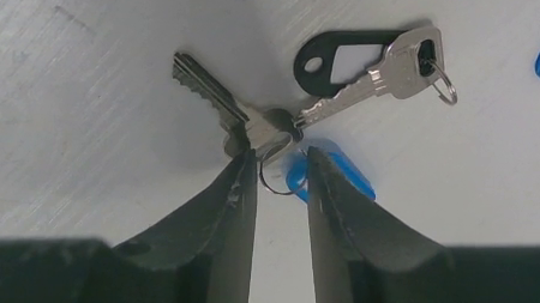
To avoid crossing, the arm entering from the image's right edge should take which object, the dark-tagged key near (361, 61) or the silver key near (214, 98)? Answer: The dark-tagged key
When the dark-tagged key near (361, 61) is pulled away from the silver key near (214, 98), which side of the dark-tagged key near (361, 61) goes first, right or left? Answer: Right
